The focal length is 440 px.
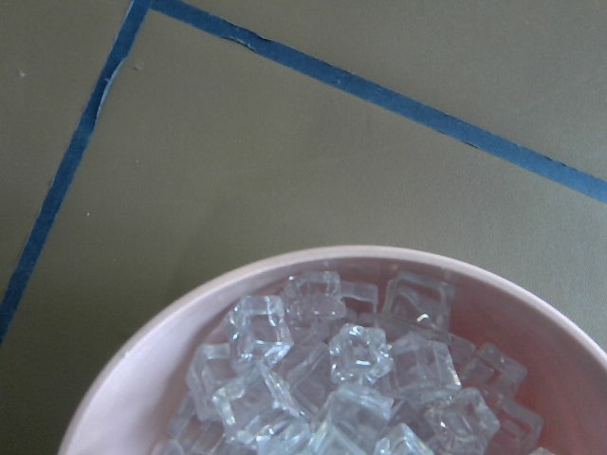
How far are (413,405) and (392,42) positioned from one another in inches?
6.99

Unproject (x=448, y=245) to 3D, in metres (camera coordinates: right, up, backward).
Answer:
(0.075, -0.010, -0.231)

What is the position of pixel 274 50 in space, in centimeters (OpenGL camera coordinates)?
(-1.6, 9.4, -23.4)

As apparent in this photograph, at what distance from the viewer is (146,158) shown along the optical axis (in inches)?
9.35

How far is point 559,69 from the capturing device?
227mm

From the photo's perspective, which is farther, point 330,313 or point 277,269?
point 330,313

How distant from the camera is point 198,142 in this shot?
0.775ft

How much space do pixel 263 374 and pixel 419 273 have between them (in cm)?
7.3

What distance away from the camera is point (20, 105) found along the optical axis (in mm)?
240

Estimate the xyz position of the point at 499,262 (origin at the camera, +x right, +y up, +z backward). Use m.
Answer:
(0.102, -0.019, -0.230)

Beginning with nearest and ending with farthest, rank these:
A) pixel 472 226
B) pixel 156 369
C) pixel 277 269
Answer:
1. pixel 277 269
2. pixel 156 369
3. pixel 472 226

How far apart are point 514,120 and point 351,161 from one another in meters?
0.087

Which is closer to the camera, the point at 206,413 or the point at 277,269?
the point at 277,269

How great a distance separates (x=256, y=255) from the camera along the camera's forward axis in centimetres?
23.5

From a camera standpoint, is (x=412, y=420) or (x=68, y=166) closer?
(x=412, y=420)

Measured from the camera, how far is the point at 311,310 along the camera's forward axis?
18.1cm

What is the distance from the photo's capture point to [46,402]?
241mm

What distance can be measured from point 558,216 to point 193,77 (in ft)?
0.677

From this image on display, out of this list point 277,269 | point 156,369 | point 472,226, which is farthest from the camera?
point 472,226

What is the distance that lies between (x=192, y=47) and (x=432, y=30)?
0.128 m

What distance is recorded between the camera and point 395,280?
171 mm

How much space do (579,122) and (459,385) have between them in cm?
15.2

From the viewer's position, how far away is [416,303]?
173mm
